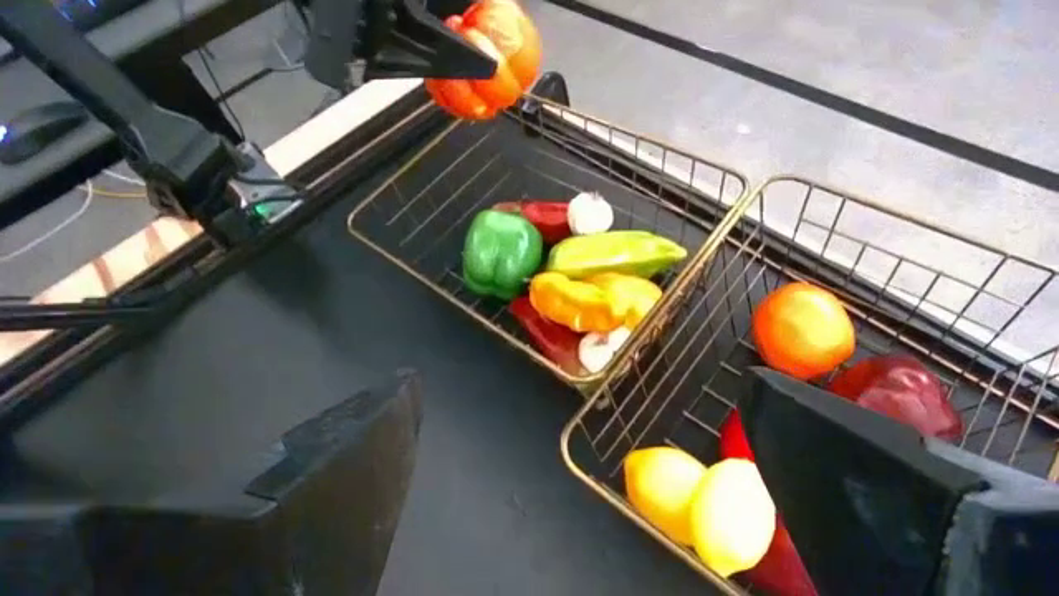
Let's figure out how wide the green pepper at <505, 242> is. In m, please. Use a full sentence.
To fit around the green pepper at <505, 242>, the fingers should spread 0.074 metres.
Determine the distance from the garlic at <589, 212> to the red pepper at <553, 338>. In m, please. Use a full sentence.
Going straight from the garlic at <589, 212> to the red pepper at <553, 338> covers 0.134 metres.
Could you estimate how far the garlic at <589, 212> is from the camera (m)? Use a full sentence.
The camera is separated from the garlic at <589, 212> by 0.524 metres.
